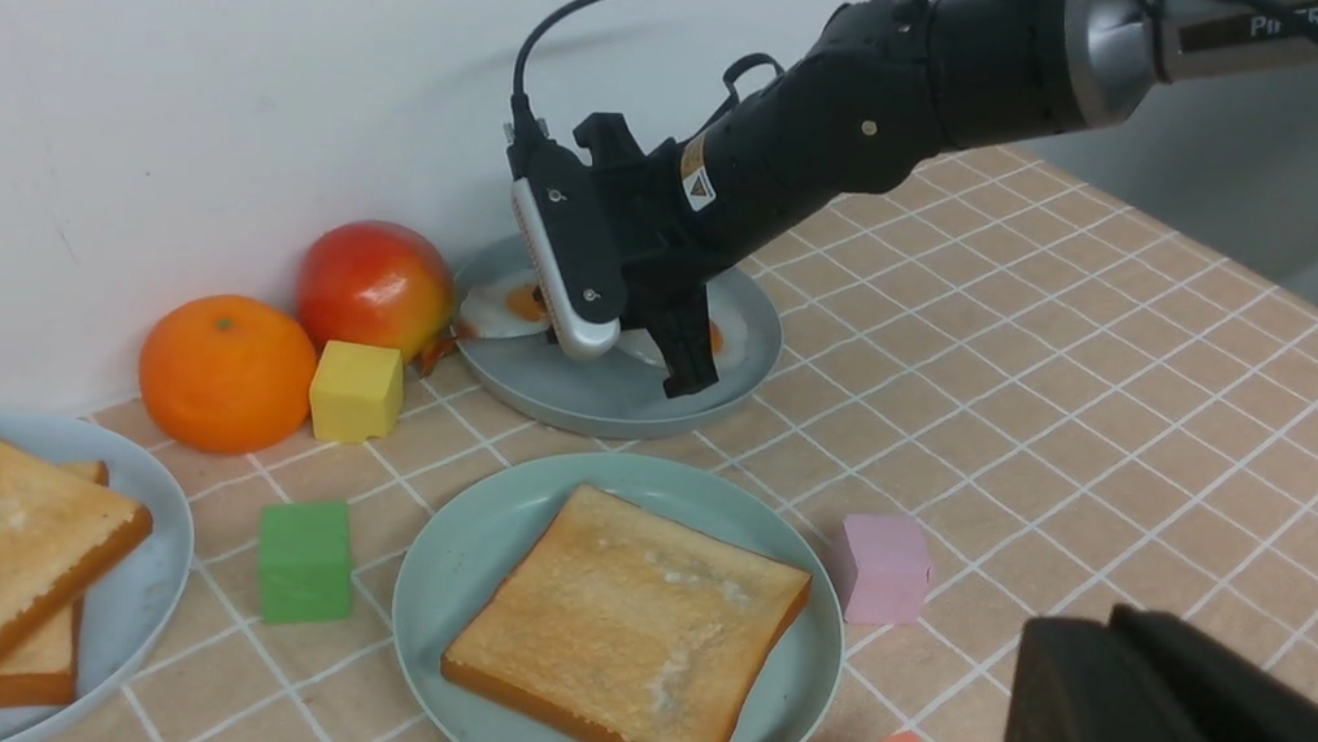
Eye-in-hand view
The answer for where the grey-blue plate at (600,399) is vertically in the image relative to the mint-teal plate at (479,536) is up.
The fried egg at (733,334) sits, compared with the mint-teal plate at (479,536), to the right in the photo.
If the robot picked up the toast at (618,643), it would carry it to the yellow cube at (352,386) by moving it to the left in the frame.
